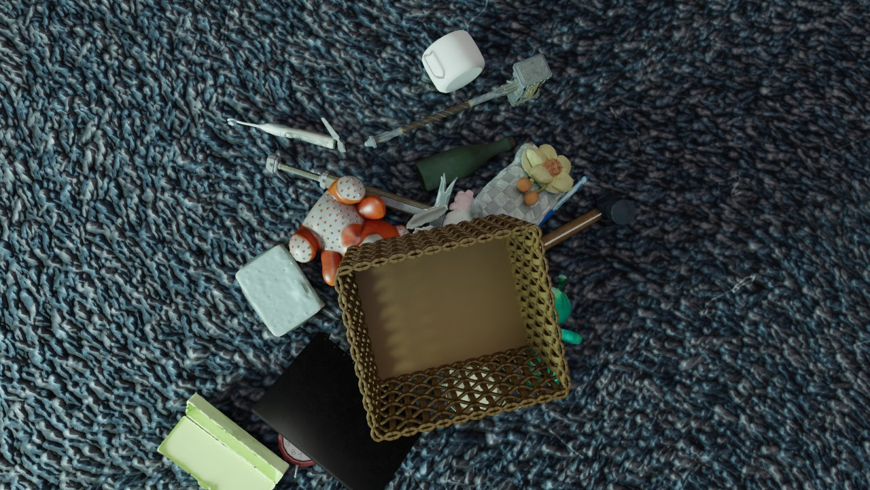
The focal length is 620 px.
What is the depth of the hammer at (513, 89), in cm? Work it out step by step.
Opposite edges: (365, 146), (544, 56)
Real span across the view ≈ 33.6 cm
Span in the image = sqrt((544 - 365)^2 + (146 - 56)^2) = 200 px
Depth = focal length * real span / span in the image = 620 * 33.6 / 200 = 104.2 cm
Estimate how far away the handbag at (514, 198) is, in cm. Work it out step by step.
Opposite edges: (546, 144), (480, 217)
Real span across the view ≈ 16.2 cm
Span in the image = sqrt((546 - 480)^2 + (217 - 144)^2) = 98 px
Depth = focal length * real span / span in the image = 620 * 16.2 / 98 = 102.5 cm
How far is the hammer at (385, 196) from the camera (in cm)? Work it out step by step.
Opposite edges: (265, 168), (451, 191)
Real span across the view ≈ 31.2 cm
Span in the image = sqrt((451 - 265)^2 + (191 - 168)^2) = 187 px
Depth = focal length * real span / span in the image = 620 * 31.2 / 187 = 103.4 cm
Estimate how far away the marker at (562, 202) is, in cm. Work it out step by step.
Opposite edges: (538, 225), (587, 176)
Real span across the view ≈ 12.0 cm
Span in the image = sqrt((587 - 538)^2 + (225 - 176)^2) = 69 px
Depth = focal length * real span / span in the image = 620 * 12.0 / 69 = 107.8 cm
